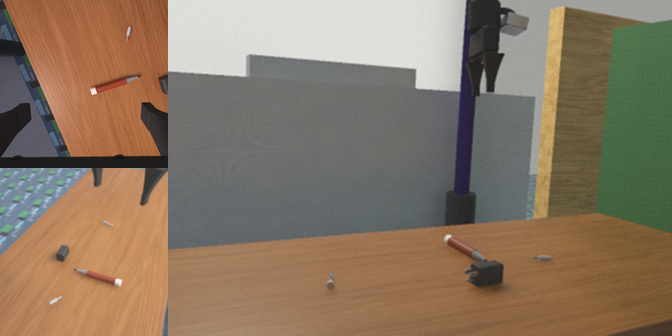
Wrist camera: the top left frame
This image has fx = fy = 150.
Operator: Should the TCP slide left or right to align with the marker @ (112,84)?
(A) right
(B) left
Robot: A
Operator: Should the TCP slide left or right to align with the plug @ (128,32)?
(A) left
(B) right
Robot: B
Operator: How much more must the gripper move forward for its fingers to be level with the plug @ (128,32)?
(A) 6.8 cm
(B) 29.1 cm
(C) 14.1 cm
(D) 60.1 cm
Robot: B
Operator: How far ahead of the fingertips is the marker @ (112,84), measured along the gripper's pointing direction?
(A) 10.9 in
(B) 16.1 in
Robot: A
